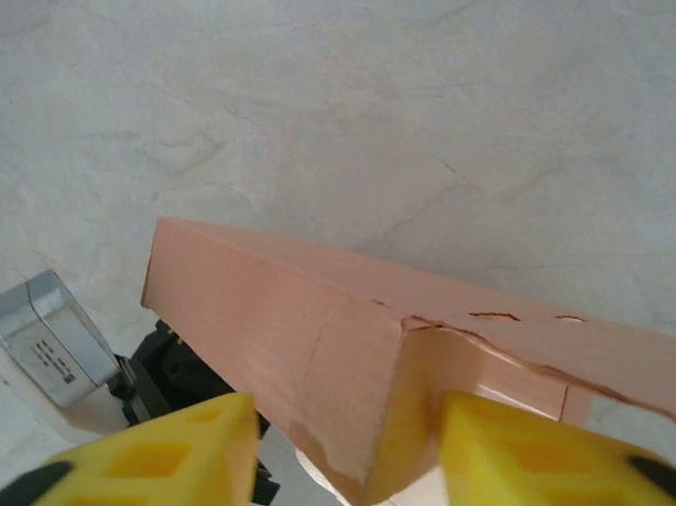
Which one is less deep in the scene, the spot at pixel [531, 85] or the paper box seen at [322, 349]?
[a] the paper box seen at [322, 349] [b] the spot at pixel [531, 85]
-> a
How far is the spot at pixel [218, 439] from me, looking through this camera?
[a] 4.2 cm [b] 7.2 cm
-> b
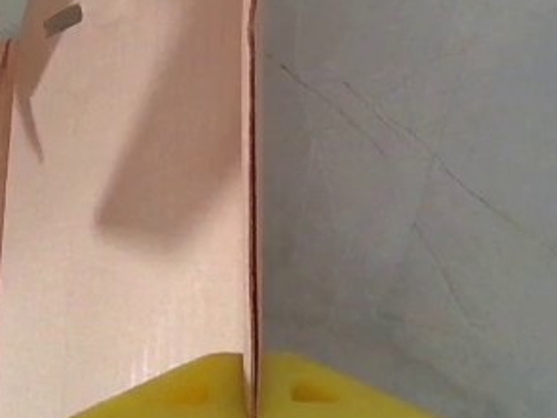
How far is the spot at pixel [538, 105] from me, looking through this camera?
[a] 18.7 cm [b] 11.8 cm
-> a
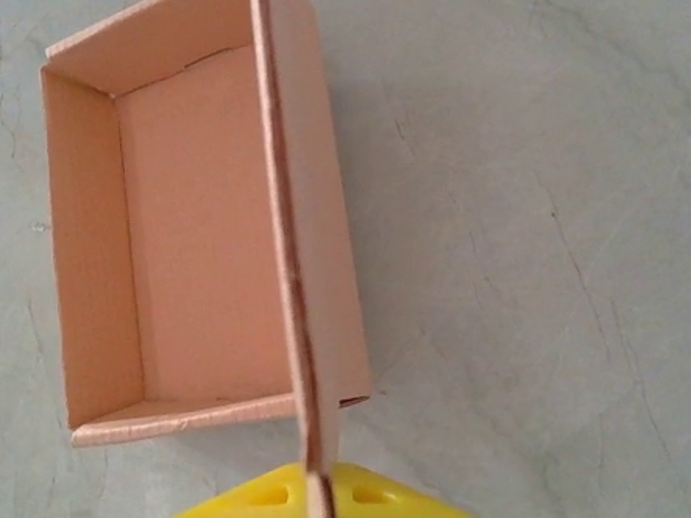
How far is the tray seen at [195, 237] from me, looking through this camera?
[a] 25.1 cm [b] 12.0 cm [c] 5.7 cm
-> a
